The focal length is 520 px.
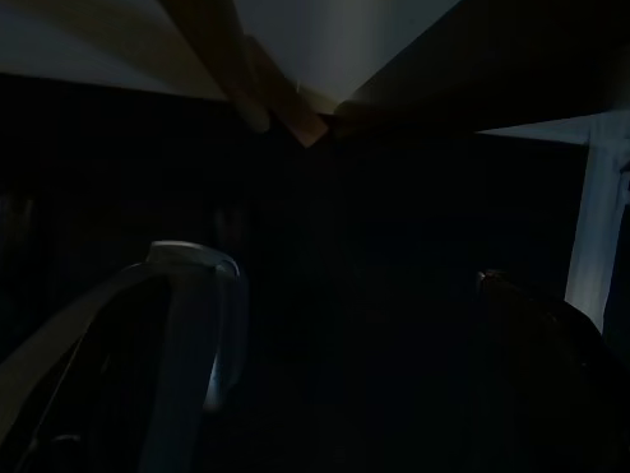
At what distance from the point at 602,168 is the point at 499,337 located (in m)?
0.640

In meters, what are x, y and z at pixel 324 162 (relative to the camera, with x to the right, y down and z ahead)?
(0.010, -0.091, 0.621)

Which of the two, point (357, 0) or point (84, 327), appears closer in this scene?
point (84, 327)

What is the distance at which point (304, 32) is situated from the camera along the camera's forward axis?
0.607m

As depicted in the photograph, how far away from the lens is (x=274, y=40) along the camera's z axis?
0.604m

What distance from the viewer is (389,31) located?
61.8 cm

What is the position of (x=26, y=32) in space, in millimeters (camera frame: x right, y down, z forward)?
(-348, -245, 583)

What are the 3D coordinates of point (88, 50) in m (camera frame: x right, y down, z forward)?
(-0.272, -0.223, 0.588)

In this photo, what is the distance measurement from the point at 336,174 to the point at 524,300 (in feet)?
1.750

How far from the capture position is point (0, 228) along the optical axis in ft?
1.919

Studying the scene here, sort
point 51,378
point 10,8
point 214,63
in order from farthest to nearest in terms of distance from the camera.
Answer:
1. point 10,8
2. point 214,63
3. point 51,378

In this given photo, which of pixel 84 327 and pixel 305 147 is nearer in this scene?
pixel 84 327

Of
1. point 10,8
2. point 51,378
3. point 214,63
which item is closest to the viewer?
point 51,378

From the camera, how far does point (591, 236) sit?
653 mm

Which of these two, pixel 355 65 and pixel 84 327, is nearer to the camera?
pixel 84 327

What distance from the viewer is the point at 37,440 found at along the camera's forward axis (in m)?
0.063

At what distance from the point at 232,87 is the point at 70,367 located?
0.382 meters

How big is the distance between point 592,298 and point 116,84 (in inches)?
25.16

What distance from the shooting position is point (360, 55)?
0.616m

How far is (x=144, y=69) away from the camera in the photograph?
0.593 meters

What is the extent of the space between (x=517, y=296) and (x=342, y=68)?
0.558 m

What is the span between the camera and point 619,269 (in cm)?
65.9
